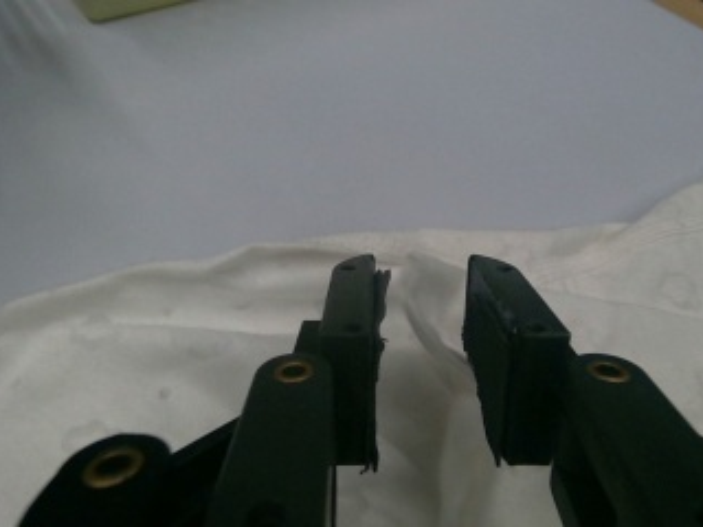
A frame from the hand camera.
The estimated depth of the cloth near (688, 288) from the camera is 15.7 cm.
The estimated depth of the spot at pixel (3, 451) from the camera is 12.4 cm.
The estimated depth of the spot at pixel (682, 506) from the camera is 4.6 cm.
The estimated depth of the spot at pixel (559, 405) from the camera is 7.2 cm.
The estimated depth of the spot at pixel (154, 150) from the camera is 19.6 cm.
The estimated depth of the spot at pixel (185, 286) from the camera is 15.0 cm.
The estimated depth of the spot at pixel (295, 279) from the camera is 14.9 cm.
